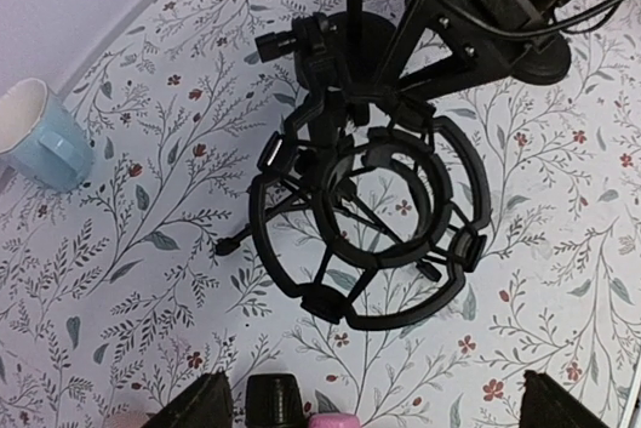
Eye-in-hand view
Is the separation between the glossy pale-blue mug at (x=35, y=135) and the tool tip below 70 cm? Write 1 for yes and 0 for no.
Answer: 1
